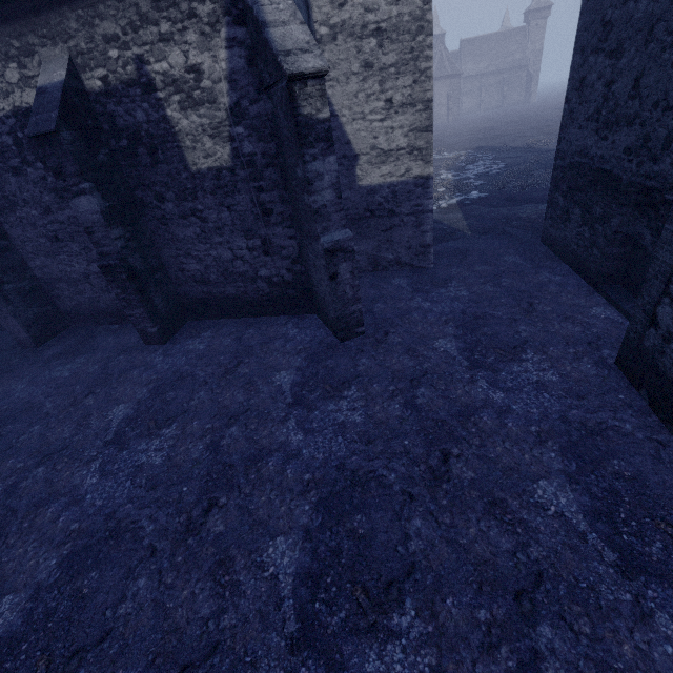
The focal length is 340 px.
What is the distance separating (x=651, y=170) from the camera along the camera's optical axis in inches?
222

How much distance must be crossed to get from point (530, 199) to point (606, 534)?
561 inches

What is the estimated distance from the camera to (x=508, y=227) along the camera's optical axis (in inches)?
466

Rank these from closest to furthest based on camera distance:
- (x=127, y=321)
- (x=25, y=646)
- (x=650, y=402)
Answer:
(x=25, y=646), (x=650, y=402), (x=127, y=321)

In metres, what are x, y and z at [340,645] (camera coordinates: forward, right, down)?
(3.21, 0.04, 2.95)

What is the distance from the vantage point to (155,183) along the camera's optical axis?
24.8 ft

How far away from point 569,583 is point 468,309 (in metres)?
5.46

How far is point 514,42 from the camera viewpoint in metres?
67.8

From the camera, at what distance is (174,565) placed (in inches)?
160

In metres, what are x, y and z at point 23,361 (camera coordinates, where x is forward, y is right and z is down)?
(9.19, -8.54, 0.67)

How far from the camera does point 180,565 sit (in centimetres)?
406

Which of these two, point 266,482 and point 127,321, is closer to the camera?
point 266,482

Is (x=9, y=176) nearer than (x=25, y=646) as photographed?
No

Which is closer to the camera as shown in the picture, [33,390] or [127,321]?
[33,390]

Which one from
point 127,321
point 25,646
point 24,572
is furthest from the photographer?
point 127,321

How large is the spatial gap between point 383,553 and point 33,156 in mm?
10666

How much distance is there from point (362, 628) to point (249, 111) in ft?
26.4

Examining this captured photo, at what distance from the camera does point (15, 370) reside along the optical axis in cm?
881

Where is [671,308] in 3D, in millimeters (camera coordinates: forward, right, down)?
(4371, 4351, -362)

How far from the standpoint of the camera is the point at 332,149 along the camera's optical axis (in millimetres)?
5711

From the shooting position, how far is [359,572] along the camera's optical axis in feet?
12.1

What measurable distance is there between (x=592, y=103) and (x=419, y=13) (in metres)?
4.16

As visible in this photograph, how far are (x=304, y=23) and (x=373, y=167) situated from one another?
154 inches
